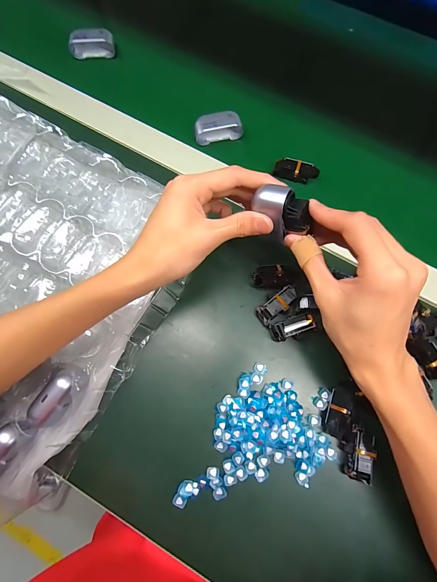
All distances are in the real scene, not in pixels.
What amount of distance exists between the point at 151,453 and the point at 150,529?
6.5 centimetres

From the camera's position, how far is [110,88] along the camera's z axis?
0.646 metres

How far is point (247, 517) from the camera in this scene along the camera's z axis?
275 millimetres

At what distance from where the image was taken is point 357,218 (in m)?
0.200

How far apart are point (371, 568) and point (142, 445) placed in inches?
9.51

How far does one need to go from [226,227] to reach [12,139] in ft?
1.104

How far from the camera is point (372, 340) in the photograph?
8.21 inches

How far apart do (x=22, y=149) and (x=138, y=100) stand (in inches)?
15.67

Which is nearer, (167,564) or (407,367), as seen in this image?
(407,367)

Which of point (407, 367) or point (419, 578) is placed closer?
point (407, 367)

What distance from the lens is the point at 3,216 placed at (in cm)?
35.2

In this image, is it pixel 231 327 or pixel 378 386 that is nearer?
pixel 378 386

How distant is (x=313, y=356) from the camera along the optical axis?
315mm

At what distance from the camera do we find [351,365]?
229 millimetres

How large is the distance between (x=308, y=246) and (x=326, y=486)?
0.779ft

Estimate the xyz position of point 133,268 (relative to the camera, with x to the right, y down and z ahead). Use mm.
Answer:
(-68, -18, 233)

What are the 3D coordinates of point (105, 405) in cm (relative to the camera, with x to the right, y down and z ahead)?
(-11.7, 11.9, 30.0)

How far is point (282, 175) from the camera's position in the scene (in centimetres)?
36.3

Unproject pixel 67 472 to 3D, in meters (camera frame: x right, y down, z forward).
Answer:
(-0.149, 0.180, 0.287)

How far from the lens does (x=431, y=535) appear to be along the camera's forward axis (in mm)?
239

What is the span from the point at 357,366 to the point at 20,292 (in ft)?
1.158
